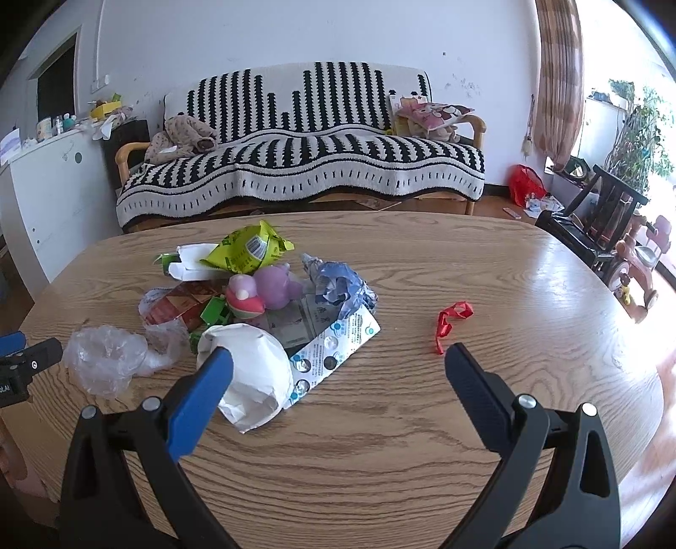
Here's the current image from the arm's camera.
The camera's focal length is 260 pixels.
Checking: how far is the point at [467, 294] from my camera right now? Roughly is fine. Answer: 29 cm
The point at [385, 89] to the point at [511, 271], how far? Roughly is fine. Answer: 139 cm
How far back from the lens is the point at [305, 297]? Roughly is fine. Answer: 26 cm
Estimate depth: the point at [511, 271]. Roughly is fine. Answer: 33 cm
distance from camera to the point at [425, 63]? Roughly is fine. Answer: 123 cm
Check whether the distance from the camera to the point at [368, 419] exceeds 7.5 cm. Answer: yes
